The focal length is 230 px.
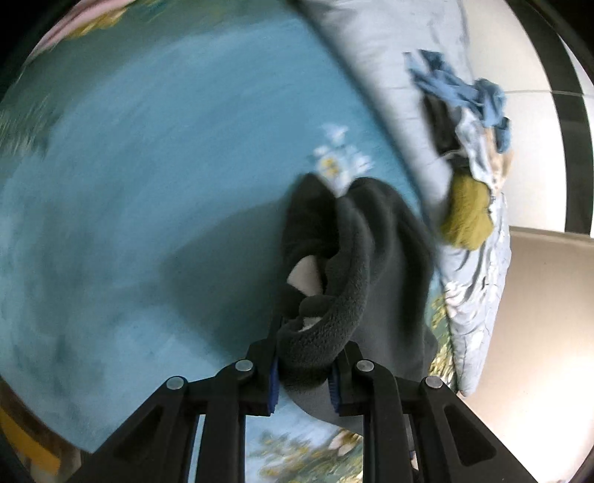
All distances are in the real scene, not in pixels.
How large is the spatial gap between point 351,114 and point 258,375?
31.1 cm

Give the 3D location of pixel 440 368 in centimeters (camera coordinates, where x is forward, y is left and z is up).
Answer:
(51.1, -40.8, -31.9)

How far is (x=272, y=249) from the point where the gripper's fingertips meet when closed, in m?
0.099

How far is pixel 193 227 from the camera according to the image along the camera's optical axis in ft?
0.576

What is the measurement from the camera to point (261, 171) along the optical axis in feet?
0.666

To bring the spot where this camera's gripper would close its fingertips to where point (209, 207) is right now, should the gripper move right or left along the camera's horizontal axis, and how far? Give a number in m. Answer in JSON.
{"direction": "left", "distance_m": 0.076}

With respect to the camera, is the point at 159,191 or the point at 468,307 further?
the point at 468,307

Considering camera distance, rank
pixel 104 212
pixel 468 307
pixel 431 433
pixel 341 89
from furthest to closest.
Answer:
pixel 468 307, pixel 341 89, pixel 104 212, pixel 431 433

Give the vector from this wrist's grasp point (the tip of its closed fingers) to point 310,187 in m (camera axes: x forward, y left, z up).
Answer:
(0.093, -0.012, 0.106)

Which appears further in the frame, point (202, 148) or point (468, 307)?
point (468, 307)

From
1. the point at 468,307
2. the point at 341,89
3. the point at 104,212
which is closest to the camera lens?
the point at 104,212

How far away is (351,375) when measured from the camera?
0.073 m

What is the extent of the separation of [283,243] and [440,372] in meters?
0.648

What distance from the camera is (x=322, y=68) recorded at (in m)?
0.227

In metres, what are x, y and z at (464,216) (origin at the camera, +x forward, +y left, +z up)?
(0.312, -0.283, 0.070)

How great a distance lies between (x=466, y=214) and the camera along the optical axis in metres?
0.311

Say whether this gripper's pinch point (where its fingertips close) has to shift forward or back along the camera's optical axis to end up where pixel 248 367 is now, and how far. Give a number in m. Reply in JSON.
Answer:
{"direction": "back", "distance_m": 0.058}

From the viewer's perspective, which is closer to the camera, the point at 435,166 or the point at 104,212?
the point at 104,212

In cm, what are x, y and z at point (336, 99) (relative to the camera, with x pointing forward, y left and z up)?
(24.4, -4.9, 20.7)

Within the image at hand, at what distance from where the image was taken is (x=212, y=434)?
4.3cm

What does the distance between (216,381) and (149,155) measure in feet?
0.589

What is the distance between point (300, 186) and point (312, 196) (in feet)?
0.059

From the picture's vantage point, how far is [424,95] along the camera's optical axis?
0.272m

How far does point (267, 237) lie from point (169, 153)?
0.393 ft

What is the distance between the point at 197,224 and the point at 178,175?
0.046 meters

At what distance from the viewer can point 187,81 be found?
5.85 inches

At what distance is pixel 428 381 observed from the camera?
0.200ft
